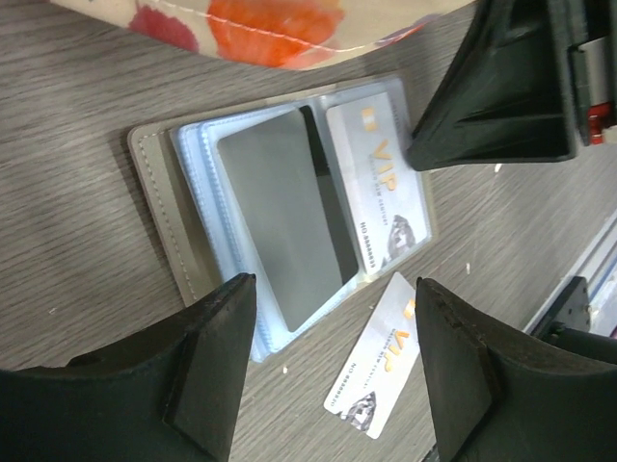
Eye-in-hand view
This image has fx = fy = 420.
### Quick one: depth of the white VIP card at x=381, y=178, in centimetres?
I'd estimate 21.4 centimetres.

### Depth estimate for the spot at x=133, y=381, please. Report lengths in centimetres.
6.3 centimetres.

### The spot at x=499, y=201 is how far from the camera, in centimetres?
About 30.9 centimetres from the camera.

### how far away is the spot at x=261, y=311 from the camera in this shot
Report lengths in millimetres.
Roughly 169 millimetres from the viewpoint.

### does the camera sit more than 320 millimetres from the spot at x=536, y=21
No.

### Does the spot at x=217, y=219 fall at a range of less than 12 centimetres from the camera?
No.

